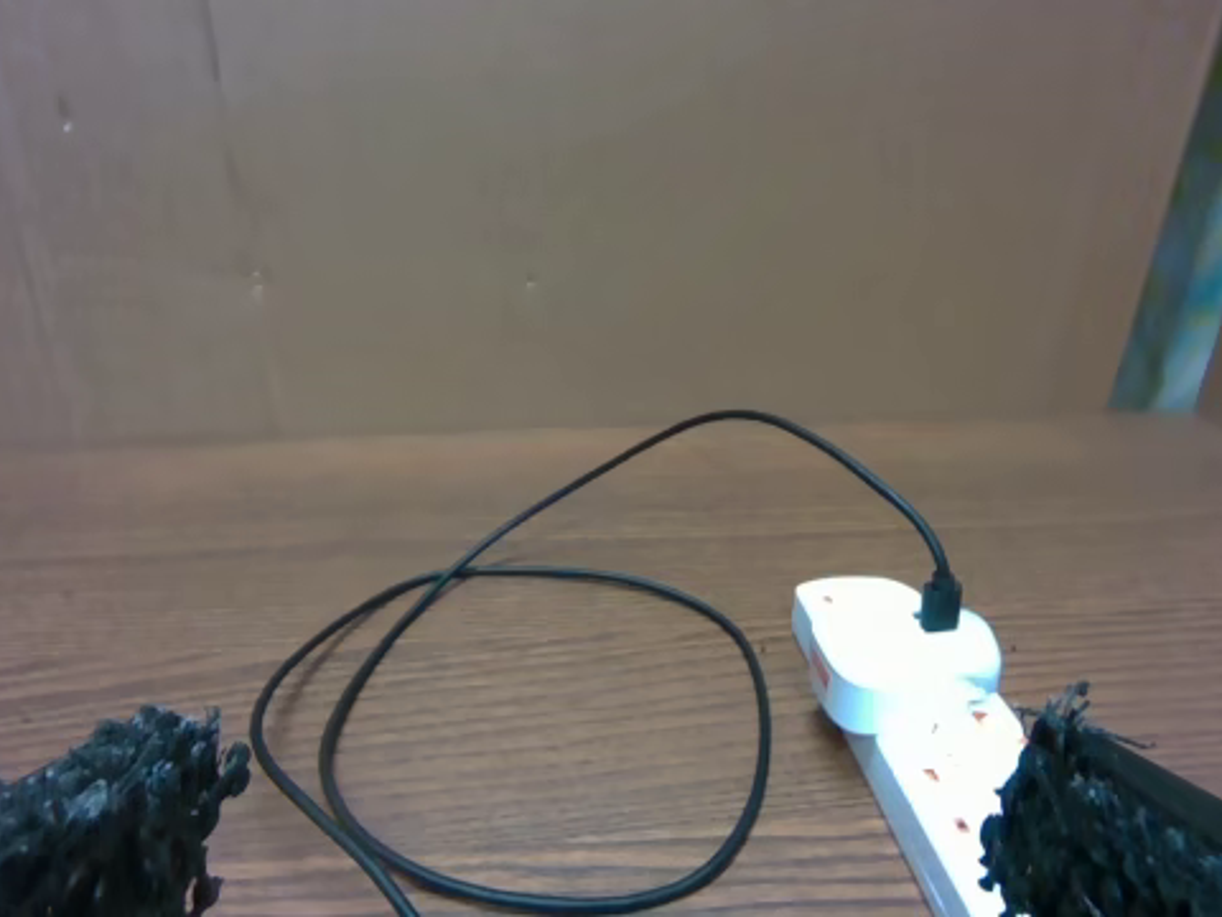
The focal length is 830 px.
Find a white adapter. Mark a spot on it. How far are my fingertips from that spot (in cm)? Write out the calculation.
Where the fingertips would meet: pixel (619, 758), depth: about 9.5 cm
White adapter: pixel (902, 678), depth: about 30.6 cm
Forward = object depth - fingertip depth = 30.6 - 9.5 = 21.1 cm
Right of the fingertips: about 10.4 cm
Down from the fingertips: about 4.8 cm
Total distance = sqrt(forward^2 + right^2 + down^2) = sqrt(21.1^2 + 10.4^2 + 4.8^2) = 24.0 cm
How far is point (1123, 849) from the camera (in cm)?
7.6
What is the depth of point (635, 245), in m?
0.59
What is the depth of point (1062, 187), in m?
0.60
